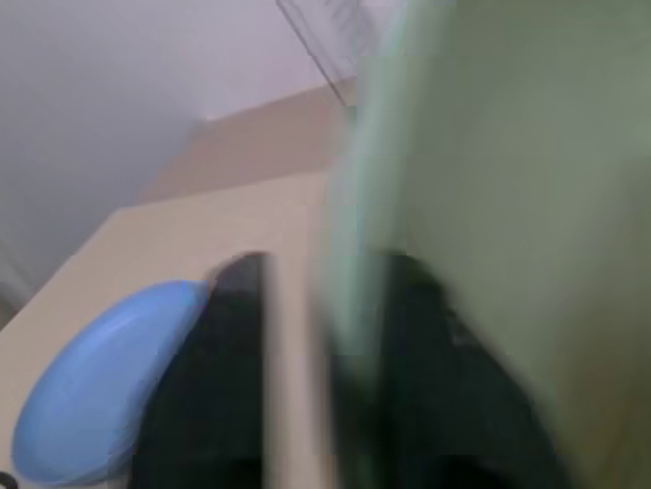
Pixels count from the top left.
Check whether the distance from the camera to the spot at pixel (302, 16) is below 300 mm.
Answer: no
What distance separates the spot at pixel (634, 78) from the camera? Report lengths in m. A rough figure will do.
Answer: I'd say 0.17 m.
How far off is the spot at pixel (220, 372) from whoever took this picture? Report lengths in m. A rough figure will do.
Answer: Roughly 0.07 m.
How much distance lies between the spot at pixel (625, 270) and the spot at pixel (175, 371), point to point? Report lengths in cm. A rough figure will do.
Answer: Looks like 14 cm.
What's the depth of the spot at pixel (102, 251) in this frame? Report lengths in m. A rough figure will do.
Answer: I'd estimate 0.75 m.
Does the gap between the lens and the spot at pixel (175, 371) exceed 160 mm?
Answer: no
